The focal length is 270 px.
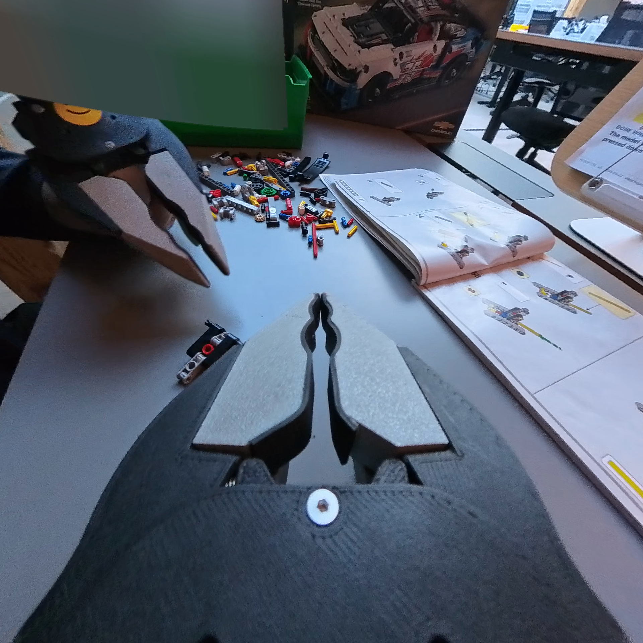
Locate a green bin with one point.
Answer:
[295,104]

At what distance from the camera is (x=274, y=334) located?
10.2 centimetres

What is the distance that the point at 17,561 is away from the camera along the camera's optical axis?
0.13 meters

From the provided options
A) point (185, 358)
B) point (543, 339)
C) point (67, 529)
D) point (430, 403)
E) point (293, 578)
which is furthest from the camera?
point (543, 339)

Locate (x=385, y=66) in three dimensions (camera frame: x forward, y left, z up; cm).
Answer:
(55.6, -13.1, 52.5)

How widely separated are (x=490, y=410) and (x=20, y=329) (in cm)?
51.7

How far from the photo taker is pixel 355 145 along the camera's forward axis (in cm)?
53.9

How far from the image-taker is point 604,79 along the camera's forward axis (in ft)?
4.08

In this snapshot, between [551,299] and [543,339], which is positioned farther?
[551,299]

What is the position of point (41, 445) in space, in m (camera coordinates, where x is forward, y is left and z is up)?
(0.160, 0.166, -0.074)

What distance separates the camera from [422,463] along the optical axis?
0.200 ft

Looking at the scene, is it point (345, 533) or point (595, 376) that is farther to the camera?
point (595, 376)

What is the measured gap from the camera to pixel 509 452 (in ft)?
0.21

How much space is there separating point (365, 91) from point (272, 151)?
0.29 metres

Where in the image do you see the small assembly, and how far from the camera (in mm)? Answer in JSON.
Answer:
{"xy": [208, 348], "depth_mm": 201}

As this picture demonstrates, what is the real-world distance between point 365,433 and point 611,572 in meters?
0.19

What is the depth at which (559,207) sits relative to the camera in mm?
432

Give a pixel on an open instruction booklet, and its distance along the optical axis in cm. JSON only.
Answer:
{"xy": [487, 261], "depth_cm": 29.1}

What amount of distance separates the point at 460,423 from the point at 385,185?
427 millimetres

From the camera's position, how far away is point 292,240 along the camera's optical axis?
315 mm
